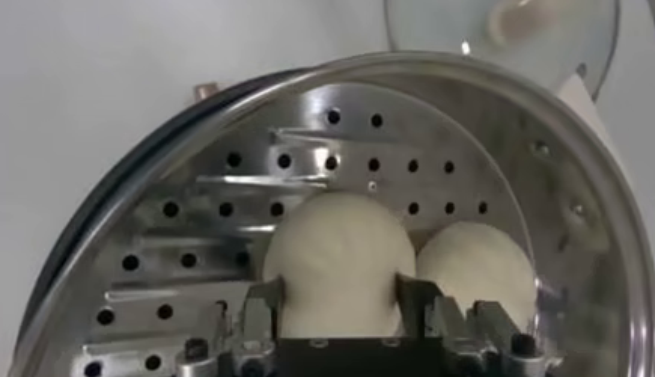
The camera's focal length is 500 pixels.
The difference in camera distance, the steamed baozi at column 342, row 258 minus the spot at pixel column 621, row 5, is -30.6 cm.
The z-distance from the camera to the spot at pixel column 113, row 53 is 34.0 cm.
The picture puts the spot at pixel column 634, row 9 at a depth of 54.8 cm.
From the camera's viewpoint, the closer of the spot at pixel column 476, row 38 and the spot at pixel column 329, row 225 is the spot at pixel column 329, row 225.
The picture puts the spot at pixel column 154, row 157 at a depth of 15.8 cm.
